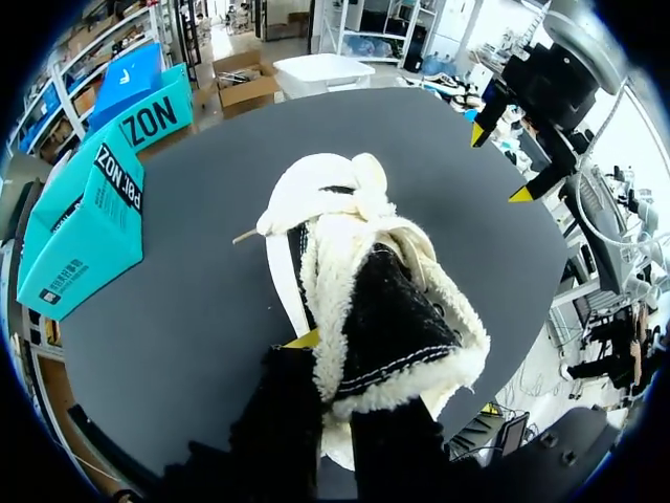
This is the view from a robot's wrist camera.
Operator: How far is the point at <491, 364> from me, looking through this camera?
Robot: 22.1 centimeters
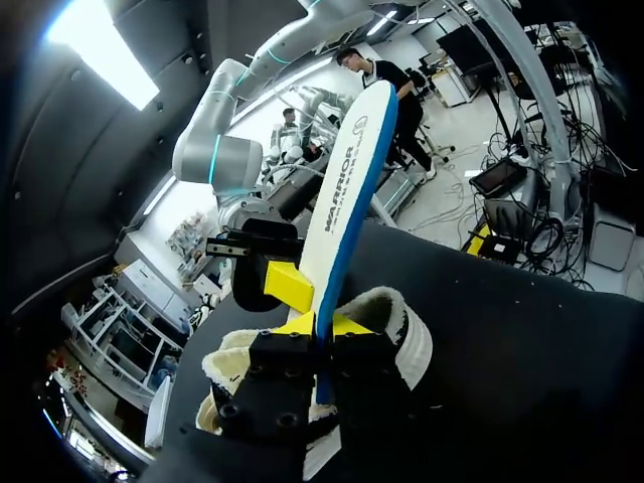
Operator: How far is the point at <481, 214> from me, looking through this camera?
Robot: 106.5 centimeters
